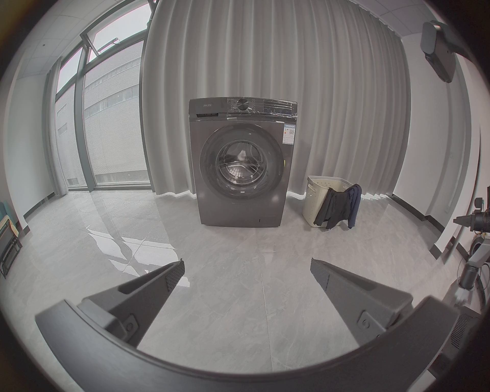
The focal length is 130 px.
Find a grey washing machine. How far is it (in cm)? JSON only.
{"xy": [242, 139], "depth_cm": 70.9}
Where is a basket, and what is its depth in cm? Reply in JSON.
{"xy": [314, 191], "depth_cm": 93.4}
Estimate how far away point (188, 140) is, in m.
1.161
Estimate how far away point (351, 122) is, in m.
1.117
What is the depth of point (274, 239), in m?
0.893
